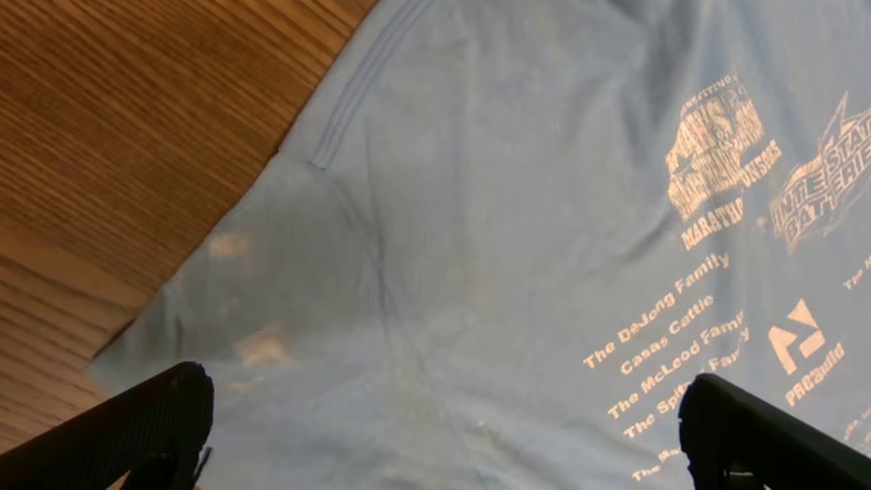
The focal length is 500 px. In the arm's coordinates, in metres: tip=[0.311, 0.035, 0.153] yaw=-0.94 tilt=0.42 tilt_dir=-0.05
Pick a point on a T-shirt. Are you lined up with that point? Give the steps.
T-shirt: pixel (590, 204)
Going straight down, the gripper lands at: (362, 242)
Error right in the image: about 0.123 m
Error up in the image: about 0.016 m
Image right, in the arm's axes = (cos(yaw), sin(yaw)) = (cos(-0.94), sin(-0.94)) = (0.590, -0.808)
Image up, in the arm's axes = (-sin(yaw), cos(yaw)) = (0.808, 0.590)
Move = error right * image right + error up * image up = 0.123 * (0.590, -0.808) + 0.016 * (0.808, 0.590) = (0.085, -0.090) m
Goal = tip + move = (0.311, 0.035) + (0.085, -0.090) = (0.396, -0.055) m
Distance to move = sqrt(0.085^2 + (-0.090)^2) = 0.124 m
Lined up (within 0.02 m)? 0.124 >= 0.02, so no
